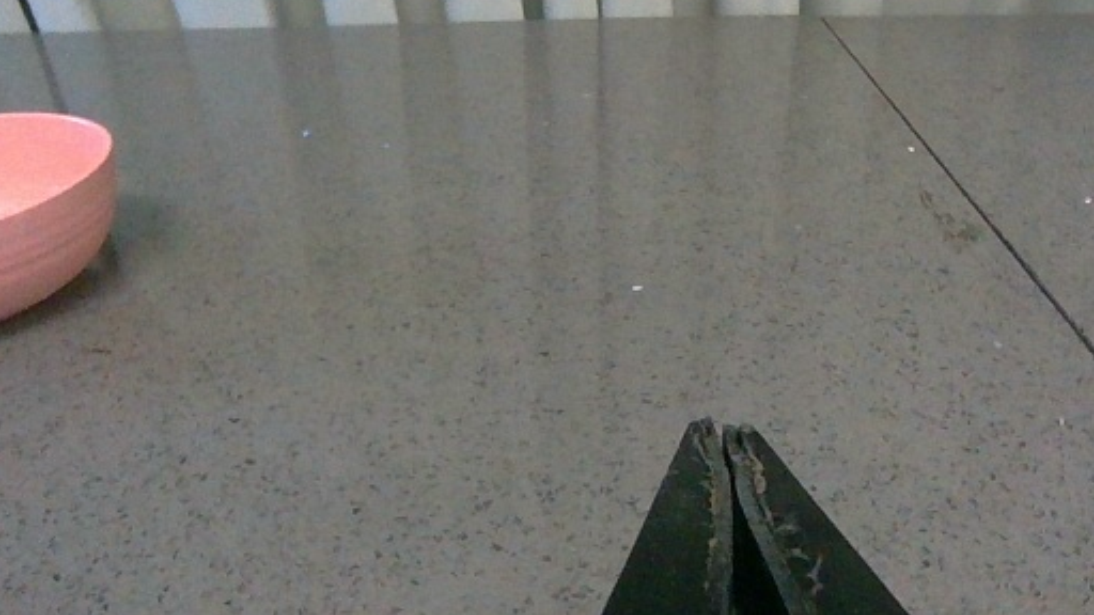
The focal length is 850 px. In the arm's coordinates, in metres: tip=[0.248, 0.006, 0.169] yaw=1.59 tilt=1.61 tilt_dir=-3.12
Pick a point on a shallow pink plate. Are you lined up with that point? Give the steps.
Shallow pink plate: pixel (24, 178)
Going straight down, the gripper lands: below the image
Offset right in the image ≈ -0.294 m
Offset up in the image ≈ 0.289 m
Image right, in the arm's axes = (cos(yaw), sin(yaw)) = (cos(1.59), sin(1.59)) = (-0.019, 1.000)
Image up, in the arm's axes = (-sin(yaw), cos(yaw)) = (-1.000, -0.019)
Move = offset right × image right + offset up × image up = -0.294 × (-0.019, 1.000) + 0.289 × (-1.000, -0.019) = (-0.283, -0.299) m
New position = tip + move = (0.248, 0.006) + (-0.283, -0.299) = (-0.035, -0.293) m
Length of the move = √((-0.283)² + (-0.299)²) = 0.412 m
Lined up (within 0.02 m)? 0.412 ≥ 0.02, so no
